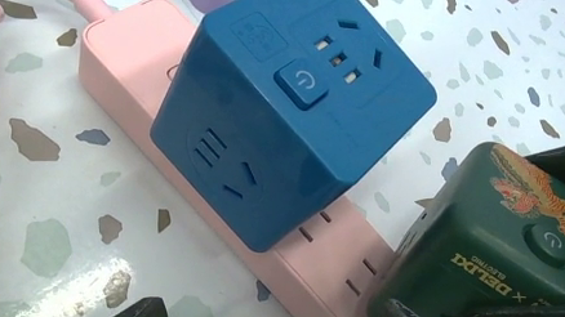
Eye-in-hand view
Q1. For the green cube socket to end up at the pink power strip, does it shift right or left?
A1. left

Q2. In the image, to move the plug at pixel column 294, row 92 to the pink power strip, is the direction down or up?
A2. down

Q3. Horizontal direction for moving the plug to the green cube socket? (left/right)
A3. right

